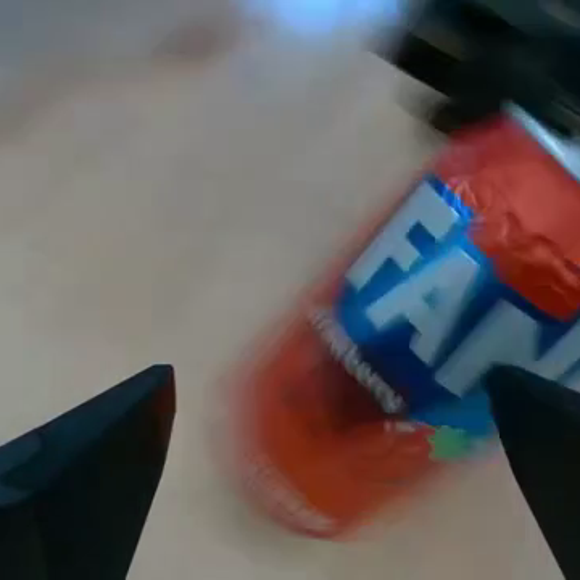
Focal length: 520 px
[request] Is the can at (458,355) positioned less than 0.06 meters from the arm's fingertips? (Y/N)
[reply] Y
